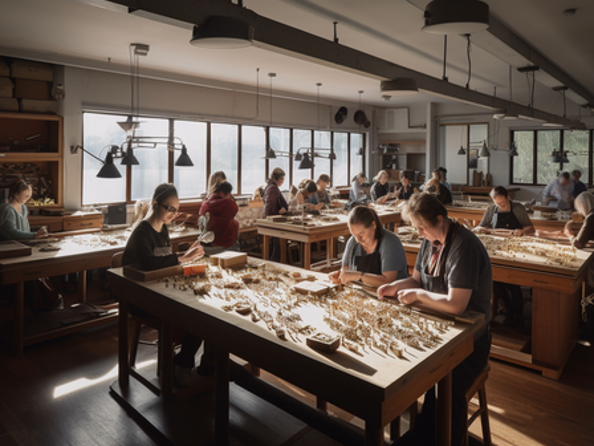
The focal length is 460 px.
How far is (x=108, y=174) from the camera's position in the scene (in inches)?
237

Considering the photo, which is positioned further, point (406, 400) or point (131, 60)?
point (131, 60)

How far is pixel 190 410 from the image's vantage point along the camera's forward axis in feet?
10.8

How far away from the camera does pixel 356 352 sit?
6.65 ft

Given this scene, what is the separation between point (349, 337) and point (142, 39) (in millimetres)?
4974

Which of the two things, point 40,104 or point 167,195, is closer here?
point 167,195

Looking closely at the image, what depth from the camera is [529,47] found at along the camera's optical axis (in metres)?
5.61

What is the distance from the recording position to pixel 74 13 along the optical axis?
15.6 feet

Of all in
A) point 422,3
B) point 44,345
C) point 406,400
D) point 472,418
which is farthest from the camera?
point 44,345

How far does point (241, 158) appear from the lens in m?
10.1

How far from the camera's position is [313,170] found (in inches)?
475

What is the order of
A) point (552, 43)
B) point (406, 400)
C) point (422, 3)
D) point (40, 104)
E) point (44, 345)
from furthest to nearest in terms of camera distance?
point (40, 104) → point (552, 43) → point (44, 345) → point (422, 3) → point (406, 400)

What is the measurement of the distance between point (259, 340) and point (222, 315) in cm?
37

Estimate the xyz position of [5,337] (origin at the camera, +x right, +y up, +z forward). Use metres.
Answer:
(-2.82, -1.12, 4.64)

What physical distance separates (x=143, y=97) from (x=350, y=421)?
274 inches

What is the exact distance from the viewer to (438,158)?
12782 mm

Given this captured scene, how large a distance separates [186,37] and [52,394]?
4.12 meters

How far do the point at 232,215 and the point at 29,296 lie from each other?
244 centimetres

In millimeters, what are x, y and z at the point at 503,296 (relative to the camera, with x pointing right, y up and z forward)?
(2088, -744, 4591)

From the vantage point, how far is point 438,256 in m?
2.66

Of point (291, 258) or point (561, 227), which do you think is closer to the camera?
point (561, 227)

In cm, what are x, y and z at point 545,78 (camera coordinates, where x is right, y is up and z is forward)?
(343, 198, 623)

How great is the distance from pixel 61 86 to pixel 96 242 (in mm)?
3227
